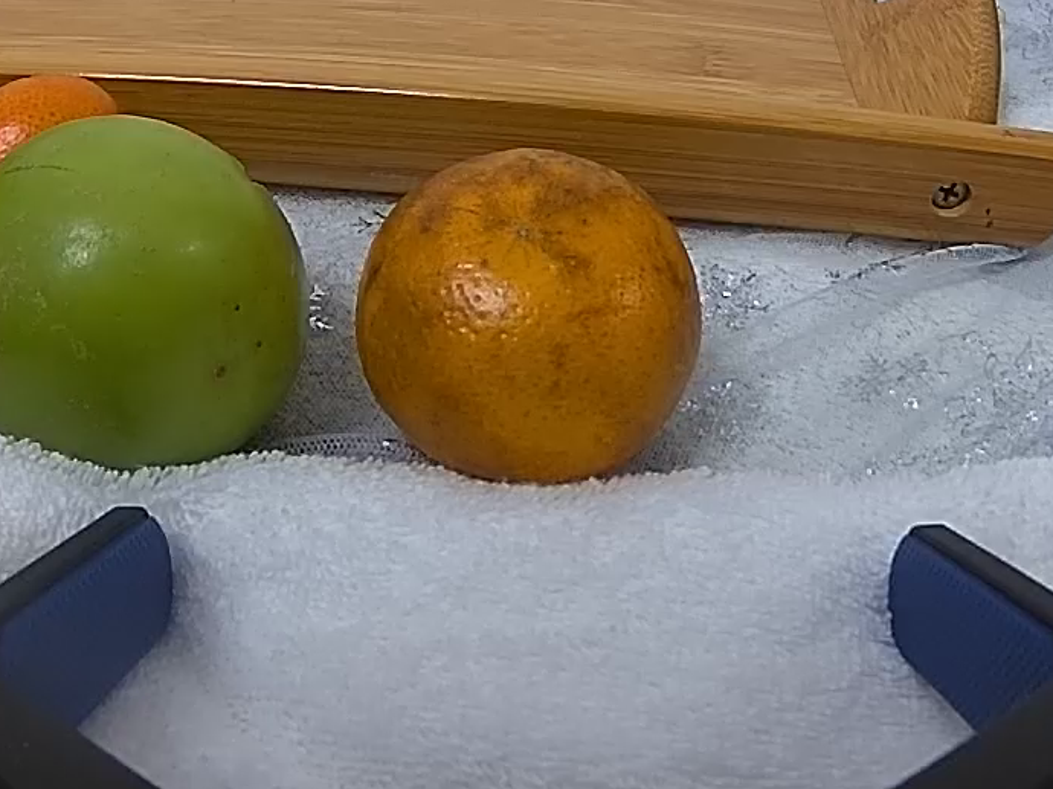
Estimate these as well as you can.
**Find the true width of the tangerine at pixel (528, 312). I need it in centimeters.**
5.1cm.

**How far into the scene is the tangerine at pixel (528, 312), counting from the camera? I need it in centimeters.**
15.5cm.

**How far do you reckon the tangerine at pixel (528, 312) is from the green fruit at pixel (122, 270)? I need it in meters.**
0.056m.

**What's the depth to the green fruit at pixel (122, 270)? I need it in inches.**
5.9in.

